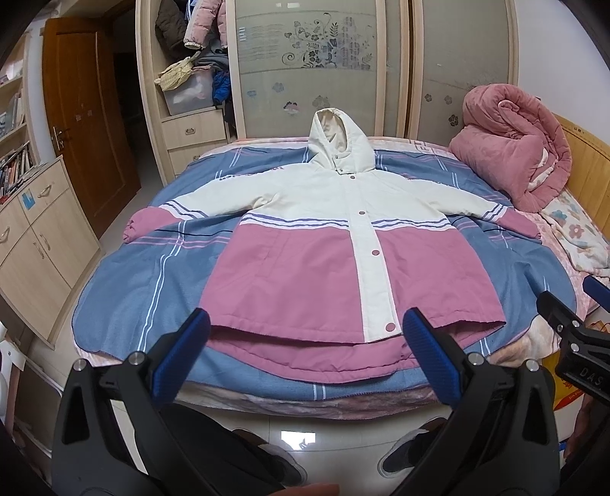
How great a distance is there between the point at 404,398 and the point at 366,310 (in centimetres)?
19.3

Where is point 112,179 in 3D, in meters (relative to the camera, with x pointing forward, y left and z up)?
(1.552, 1.781, 0.573)

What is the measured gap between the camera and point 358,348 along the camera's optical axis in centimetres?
31.2

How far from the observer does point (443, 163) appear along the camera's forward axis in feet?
2.93

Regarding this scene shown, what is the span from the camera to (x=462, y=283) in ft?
1.20

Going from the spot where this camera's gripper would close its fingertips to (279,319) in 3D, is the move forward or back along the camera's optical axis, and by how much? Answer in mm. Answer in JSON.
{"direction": "forward", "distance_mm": 190}

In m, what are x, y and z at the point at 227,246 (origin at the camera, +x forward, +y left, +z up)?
(0.443, 0.154, -0.009)

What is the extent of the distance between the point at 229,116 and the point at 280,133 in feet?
1.08

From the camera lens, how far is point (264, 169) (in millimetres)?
764

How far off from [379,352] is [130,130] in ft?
11.79

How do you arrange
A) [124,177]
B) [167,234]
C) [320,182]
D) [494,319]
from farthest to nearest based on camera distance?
1. [124,177]
2. [320,182]
3. [167,234]
4. [494,319]

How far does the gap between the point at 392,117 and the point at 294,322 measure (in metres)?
1.31

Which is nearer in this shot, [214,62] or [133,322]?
[133,322]

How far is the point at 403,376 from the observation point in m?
0.31

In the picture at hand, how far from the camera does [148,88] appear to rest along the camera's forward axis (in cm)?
94.1

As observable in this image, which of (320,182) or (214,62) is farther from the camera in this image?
(214,62)

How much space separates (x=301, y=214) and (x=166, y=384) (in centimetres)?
51.5

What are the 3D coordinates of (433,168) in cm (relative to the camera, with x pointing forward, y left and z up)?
(83.7, -53.1, 30.6)

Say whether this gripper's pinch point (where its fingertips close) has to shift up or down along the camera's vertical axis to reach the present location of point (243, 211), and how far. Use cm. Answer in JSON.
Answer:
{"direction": "up", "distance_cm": 10.9}

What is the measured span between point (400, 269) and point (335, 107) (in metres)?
1.07

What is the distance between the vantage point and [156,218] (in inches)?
21.33

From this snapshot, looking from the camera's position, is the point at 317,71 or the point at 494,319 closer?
the point at 494,319

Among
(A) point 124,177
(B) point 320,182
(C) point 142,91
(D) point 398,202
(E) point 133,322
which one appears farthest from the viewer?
(A) point 124,177

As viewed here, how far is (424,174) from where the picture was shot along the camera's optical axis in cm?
78.9

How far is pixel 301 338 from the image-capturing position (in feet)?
1.01

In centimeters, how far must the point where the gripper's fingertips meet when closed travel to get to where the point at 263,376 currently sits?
24.3

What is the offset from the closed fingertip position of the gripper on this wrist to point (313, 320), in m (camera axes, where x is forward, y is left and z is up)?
(0.200, -0.013, -0.080)
